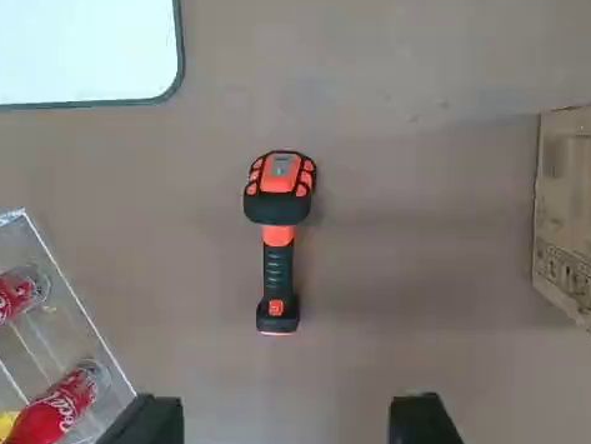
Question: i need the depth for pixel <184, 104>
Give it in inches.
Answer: Estimated at 22.2 inches.

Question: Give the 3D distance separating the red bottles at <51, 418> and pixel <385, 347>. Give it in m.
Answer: Approximately 0.383 meters.

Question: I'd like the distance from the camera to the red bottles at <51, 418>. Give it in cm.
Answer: About 51.2 centimeters from the camera.

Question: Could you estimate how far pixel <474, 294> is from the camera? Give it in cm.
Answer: Estimated at 56.7 centimeters.

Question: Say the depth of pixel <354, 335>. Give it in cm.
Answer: Looks like 59.1 centimeters.

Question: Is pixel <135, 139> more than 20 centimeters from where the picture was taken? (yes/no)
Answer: Yes

